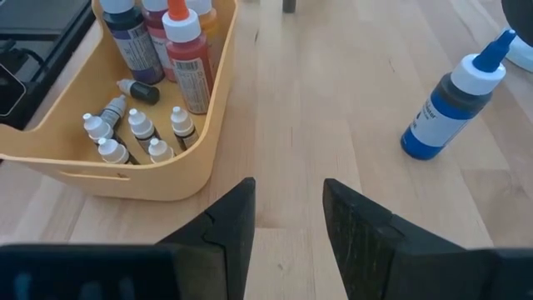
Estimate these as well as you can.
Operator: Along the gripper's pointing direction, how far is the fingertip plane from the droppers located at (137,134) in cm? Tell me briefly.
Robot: Close to 11.3 centimetres.
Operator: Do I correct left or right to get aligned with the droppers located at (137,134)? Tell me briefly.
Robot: Going by the photo, left.
